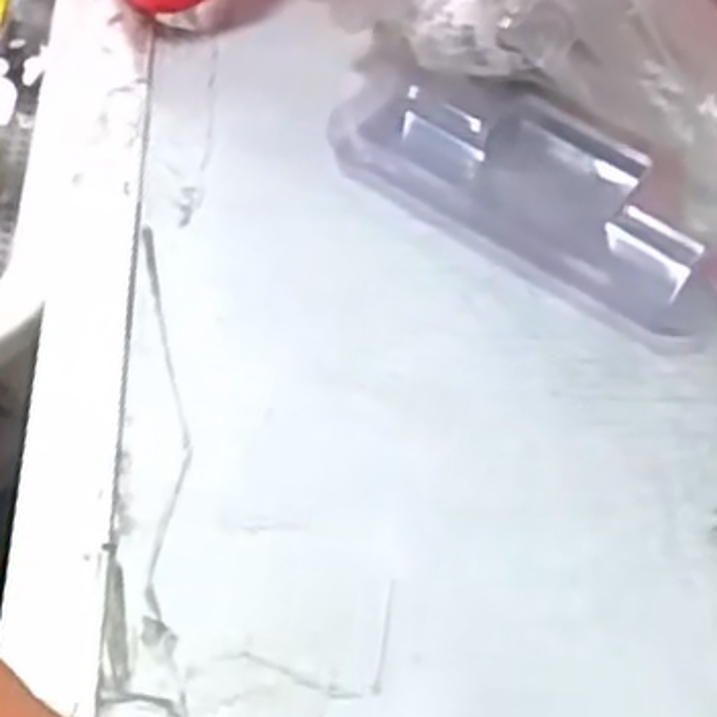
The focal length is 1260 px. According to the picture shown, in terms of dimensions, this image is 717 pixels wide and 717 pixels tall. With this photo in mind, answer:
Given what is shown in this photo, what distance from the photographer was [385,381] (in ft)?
1.221

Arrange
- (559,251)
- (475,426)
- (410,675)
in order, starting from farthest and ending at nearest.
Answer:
(559,251), (475,426), (410,675)

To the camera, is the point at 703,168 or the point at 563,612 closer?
the point at 563,612

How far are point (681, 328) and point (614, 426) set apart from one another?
4.1 cm

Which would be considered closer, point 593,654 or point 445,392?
point 593,654

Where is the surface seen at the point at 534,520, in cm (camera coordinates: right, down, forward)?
(4.8, 4.4, 34.5)

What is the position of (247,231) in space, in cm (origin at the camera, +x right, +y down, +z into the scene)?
(-3.6, -4.1, 40.5)

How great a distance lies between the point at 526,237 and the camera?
40.8 centimetres

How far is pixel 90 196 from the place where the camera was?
0.409 m

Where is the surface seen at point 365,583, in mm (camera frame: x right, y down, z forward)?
(2, 59, 330)

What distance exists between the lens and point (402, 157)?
0.424 meters

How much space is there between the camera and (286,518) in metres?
0.342

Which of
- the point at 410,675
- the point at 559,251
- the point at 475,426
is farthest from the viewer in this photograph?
the point at 559,251

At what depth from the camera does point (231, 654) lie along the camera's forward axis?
12.47 inches

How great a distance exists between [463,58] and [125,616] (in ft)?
0.698

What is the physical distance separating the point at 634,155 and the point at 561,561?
15.1cm

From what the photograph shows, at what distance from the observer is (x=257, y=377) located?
370mm

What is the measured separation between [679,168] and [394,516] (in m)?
0.167

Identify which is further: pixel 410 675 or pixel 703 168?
pixel 703 168

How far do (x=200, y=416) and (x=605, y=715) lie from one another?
137mm

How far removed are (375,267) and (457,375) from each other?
47 mm

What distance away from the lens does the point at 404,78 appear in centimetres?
44.6

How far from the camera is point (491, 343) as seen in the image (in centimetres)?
38.4
